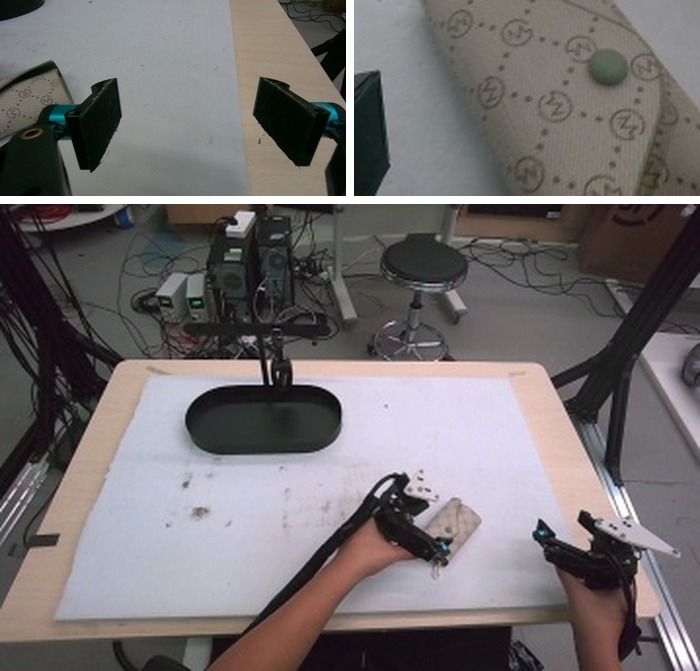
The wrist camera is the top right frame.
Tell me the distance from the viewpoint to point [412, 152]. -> 4.9 in
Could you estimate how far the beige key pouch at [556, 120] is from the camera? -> 4.1 in
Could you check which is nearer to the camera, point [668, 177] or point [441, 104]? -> point [668, 177]
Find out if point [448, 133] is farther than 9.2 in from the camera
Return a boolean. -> false
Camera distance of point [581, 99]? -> 4.1 in
